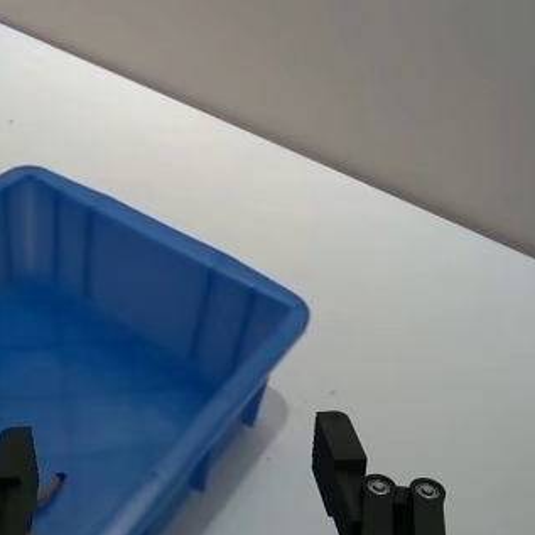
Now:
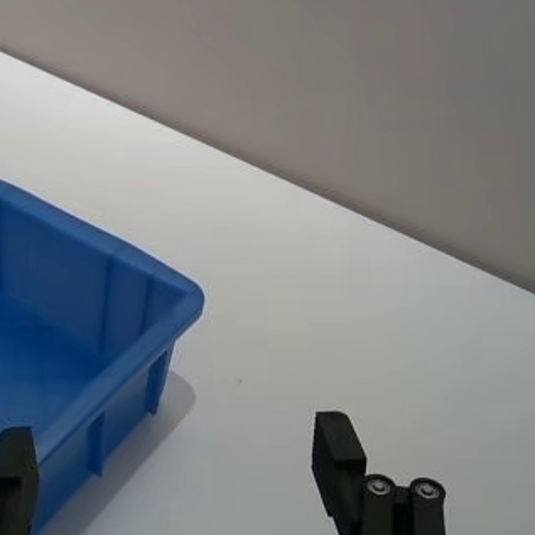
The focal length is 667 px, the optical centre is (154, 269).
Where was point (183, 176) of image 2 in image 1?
[257, 178]
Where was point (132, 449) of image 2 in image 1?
[233, 465]
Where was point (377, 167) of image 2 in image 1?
[460, 168]
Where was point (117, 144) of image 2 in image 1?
[188, 145]
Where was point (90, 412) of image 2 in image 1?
[209, 434]
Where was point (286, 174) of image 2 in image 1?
[361, 175]
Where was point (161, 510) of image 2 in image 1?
[268, 529]
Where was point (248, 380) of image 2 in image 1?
[344, 392]
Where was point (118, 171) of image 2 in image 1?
[192, 173]
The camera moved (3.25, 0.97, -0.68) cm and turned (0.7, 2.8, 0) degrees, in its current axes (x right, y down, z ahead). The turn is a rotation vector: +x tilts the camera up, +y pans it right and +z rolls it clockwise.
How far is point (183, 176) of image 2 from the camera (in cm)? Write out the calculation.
Same point in image 1: (257, 178)
Lens distortion: small
With the camera's turn undone = (257, 178) rotated by (-0.7, -2.8, 0) degrees = (224, 187)
Parallax in x = 224 - 183 = 41 px
Pixels from centre = 224 - 154 = 70 px
Depth = (focal length × move right - pixels from centre × move ahead) / parallax = (667 × 3.25 - 70 × (-0.68)) / 41 = (2167.75 - (-47.6)) / 41 = 2215.35 / 41 = 54.0 cm
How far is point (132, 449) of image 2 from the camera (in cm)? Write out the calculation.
Same point in image 1: (233, 465)
Lens distortion: small
With the camera's turn undone = (233, 465) rotated by (-0.7, -2.8, 0) degrees = (200, 473)
Parallax in x = 200 - 132 = 68 px
Pixels from centre = 200 - 154 = 46 px
Depth = (focal length × move right - pixels from centre × move ahead) / parallax = (667 × 3.25 - 46 × (-0.68)) / 68 = (2167.75 - (-31.28)) / 68 = 2199.03 / 68 = 32.3 cm
